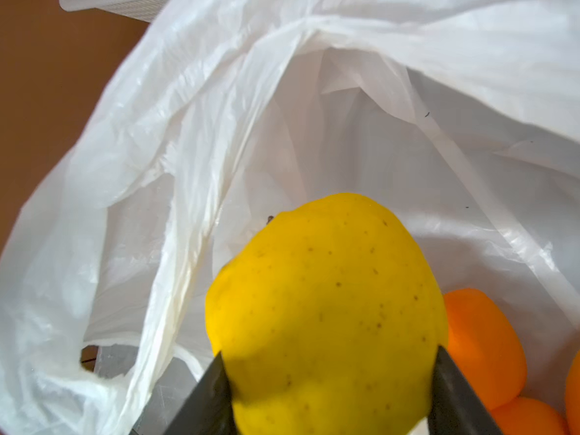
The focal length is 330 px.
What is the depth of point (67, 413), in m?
0.135
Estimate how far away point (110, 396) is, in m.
0.128
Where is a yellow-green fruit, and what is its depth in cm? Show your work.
Location: (327, 320)
Opposite edges: (226, 371), (442, 299)
Apparent span = √((442 − 226)² + (371 − 299)²) = 228 px
Real span ≈ 5.6 cm
Depth = focal length × real span / apparent span = 330 × 5.6 / 228 = 8.1 cm
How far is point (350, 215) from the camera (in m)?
0.090
